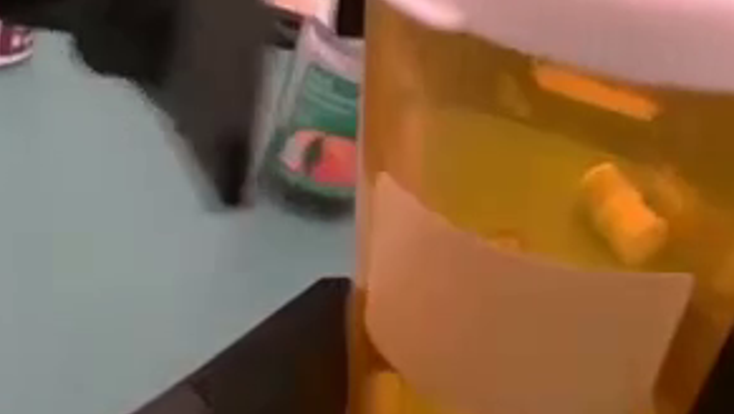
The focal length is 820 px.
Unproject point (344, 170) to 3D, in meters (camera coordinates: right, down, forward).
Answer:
(-0.011, -0.019, 0.411)

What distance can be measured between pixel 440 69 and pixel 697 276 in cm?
2.9

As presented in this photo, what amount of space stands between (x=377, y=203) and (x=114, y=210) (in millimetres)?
325

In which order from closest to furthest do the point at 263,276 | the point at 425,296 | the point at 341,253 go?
1. the point at 425,296
2. the point at 263,276
3. the point at 341,253

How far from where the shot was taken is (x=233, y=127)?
9.0 centimetres

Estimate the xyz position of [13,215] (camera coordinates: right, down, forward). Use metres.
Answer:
(-0.150, 0.003, 0.358)

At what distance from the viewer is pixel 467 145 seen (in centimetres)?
6.7

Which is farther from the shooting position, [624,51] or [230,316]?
[230,316]

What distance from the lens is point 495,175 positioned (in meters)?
0.067

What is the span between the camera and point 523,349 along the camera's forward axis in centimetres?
7.5

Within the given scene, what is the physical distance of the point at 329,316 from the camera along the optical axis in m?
0.093

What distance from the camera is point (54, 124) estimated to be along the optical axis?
422 mm

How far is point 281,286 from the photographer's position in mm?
376

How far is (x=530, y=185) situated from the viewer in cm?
6.6

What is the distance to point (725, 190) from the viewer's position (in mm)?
64

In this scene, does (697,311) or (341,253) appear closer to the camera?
(697,311)

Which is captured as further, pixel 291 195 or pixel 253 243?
pixel 291 195

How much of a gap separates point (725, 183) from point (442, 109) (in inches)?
0.92

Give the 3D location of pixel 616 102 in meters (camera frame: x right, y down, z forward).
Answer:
(0.019, -0.008, 0.060)

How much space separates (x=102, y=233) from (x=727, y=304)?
0.329 meters

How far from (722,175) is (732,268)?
0.012 m

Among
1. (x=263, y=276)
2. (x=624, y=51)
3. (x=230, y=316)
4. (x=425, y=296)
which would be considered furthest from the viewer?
(x=263, y=276)

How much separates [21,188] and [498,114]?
0.352 m
